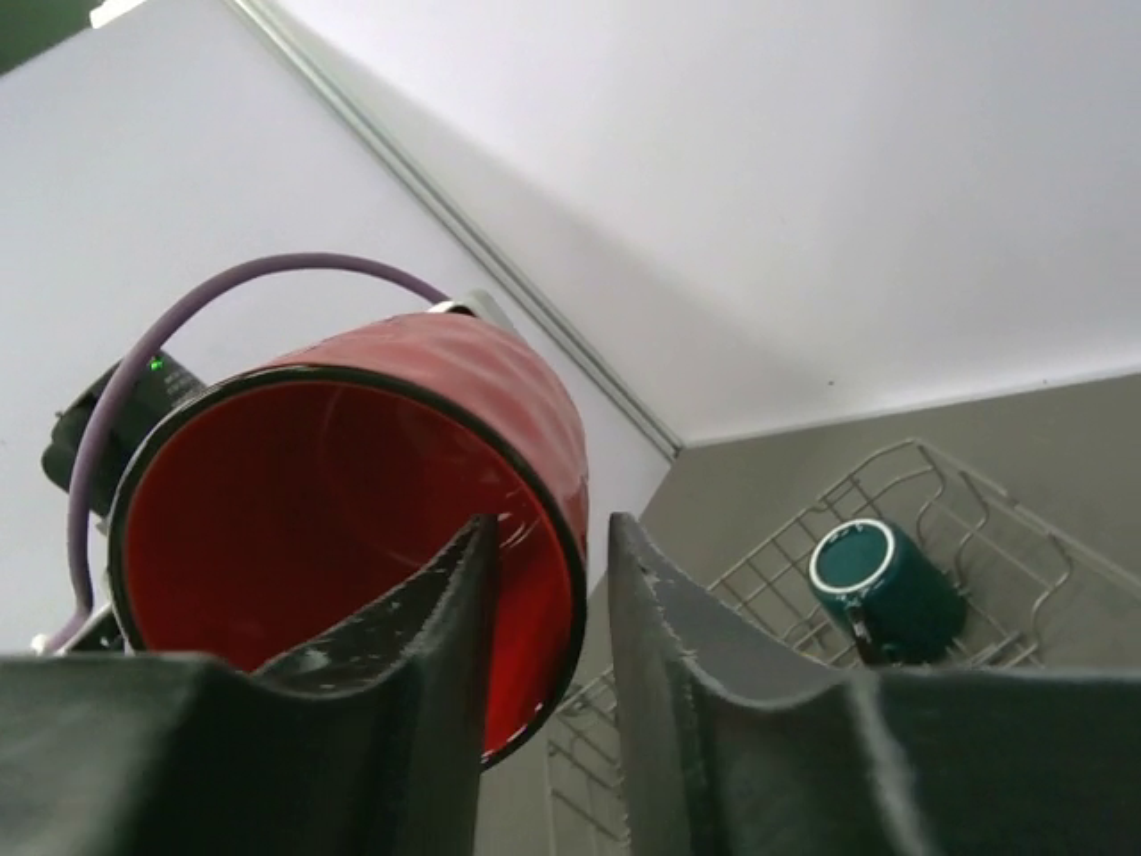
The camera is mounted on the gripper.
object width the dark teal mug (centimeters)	8.3
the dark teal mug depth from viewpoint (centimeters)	50.3
